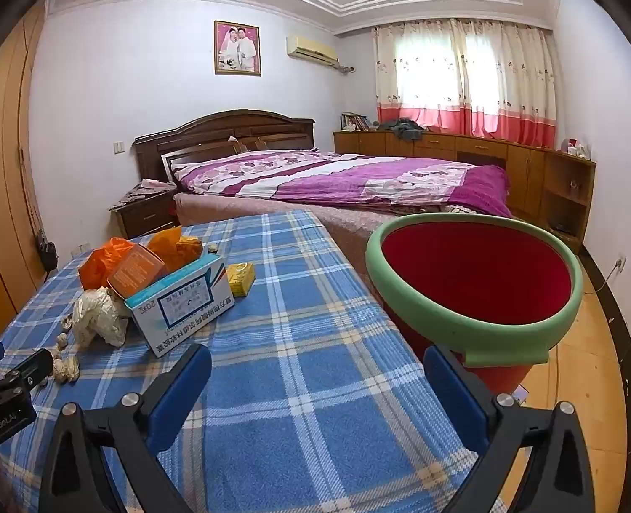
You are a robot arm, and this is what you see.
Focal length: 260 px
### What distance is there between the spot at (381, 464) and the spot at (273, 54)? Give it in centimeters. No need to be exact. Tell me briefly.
approx 329 centimetres

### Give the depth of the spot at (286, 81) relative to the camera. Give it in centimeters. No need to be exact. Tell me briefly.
About 253 centimetres from the camera.

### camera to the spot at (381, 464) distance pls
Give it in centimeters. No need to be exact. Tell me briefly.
Depth: 9 centimetres.

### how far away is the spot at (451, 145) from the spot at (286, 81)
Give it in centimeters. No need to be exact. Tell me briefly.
203 centimetres or so.

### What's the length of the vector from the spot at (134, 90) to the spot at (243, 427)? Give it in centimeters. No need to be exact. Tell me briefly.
Roughly 238 centimetres.

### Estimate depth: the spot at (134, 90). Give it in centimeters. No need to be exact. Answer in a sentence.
I'd say 137 centimetres.

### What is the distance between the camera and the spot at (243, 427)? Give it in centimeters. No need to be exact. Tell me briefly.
12 centimetres.

